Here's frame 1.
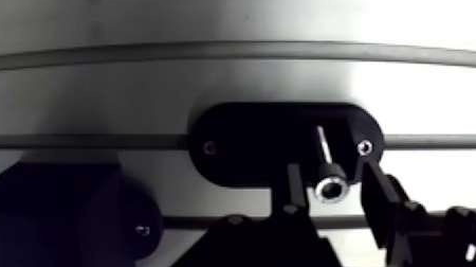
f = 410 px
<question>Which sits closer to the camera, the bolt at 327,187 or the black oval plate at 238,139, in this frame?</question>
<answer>The bolt</answer>
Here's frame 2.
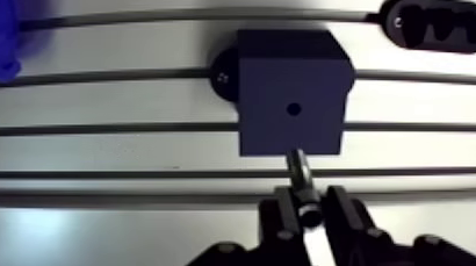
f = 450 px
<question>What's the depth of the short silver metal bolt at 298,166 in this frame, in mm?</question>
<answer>200 mm</answer>
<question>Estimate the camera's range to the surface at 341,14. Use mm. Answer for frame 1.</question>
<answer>201 mm</answer>
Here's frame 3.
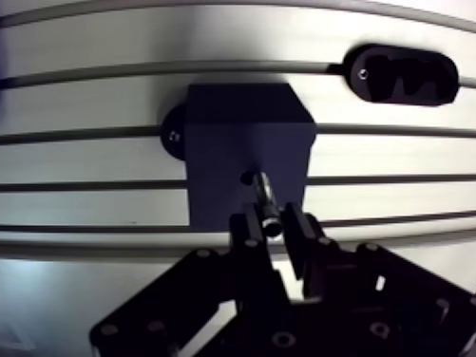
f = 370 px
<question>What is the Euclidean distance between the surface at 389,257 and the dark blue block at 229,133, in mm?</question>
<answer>113 mm</answer>
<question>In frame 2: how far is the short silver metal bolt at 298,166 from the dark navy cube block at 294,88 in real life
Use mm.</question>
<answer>107 mm</answer>
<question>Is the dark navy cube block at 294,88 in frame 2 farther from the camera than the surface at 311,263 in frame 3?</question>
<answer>Yes</answer>
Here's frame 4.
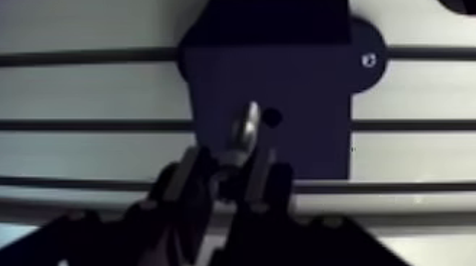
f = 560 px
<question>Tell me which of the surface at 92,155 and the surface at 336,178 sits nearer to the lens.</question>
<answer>The surface at 336,178</answer>
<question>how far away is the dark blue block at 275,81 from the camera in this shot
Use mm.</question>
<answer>246 mm</answer>
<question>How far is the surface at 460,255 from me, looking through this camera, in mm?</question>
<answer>371 mm</answer>
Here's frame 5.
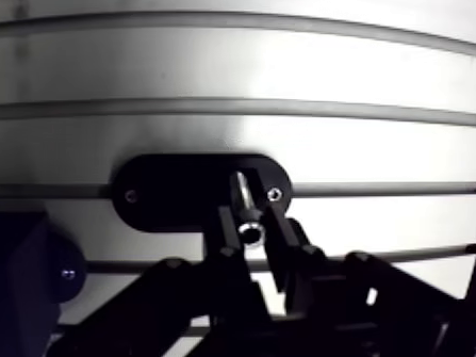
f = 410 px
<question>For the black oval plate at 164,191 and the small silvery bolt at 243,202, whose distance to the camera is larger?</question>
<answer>The black oval plate</answer>
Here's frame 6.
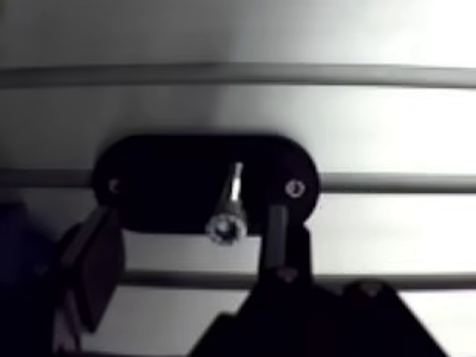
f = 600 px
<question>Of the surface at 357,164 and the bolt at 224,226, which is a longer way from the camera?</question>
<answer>The surface at 357,164</answer>
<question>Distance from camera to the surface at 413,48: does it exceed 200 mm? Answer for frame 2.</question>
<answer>Yes</answer>
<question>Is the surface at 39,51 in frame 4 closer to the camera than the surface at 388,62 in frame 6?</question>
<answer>No</answer>
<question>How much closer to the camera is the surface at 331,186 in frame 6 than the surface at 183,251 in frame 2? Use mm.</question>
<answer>166 mm</answer>
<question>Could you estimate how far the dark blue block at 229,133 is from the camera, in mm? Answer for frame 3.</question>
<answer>204 mm</answer>
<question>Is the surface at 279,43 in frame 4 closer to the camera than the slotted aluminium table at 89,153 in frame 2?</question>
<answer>Yes</answer>
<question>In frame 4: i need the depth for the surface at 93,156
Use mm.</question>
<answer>375 mm</answer>
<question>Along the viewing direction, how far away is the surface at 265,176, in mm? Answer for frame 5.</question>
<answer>234 mm</answer>
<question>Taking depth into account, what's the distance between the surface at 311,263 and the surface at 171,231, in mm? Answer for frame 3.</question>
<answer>222 mm</answer>
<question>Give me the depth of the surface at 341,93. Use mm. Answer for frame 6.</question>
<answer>261 mm</answer>
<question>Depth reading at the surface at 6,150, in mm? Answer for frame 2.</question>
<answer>393 mm</answer>
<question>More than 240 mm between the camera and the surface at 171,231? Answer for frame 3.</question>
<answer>Yes</answer>
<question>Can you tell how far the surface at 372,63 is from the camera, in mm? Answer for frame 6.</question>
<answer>258 mm</answer>
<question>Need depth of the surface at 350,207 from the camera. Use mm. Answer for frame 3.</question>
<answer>333 mm</answer>
